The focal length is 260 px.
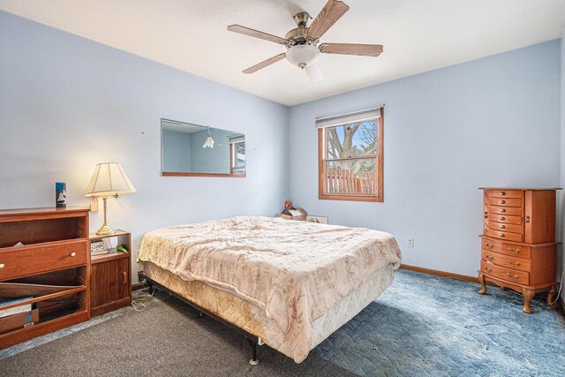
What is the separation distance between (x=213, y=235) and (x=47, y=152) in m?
1.72

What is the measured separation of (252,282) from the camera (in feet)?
5.69

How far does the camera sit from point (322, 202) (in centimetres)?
466

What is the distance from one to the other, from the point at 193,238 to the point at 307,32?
2.06 metres

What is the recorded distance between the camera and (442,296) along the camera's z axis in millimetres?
2824

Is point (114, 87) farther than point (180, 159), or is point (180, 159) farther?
point (180, 159)

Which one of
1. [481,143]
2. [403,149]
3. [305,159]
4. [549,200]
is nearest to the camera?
[549,200]

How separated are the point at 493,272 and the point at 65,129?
453 cm

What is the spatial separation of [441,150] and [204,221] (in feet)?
10.9

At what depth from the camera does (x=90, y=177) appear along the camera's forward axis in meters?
2.71

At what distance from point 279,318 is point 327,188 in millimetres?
3297

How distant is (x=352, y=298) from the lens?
205cm

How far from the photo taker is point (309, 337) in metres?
1.47

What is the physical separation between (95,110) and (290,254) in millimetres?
2533

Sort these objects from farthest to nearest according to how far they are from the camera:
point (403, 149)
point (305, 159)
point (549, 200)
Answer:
1. point (305, 159)
2. point (403, 149)
3. point (549, 200)

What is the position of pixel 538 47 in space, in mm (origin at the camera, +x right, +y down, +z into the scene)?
(2740, -1515, 2822)

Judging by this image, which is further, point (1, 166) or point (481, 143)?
point (481, 143)

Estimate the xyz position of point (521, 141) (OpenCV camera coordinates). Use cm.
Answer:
(265, -52, 293)

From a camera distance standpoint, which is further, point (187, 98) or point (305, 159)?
point (305, 159)

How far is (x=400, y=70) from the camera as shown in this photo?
11.4 feet

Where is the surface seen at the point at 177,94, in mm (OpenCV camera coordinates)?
(-1367, -1224, 3410)

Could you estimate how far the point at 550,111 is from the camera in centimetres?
277

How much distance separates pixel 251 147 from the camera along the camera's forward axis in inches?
174
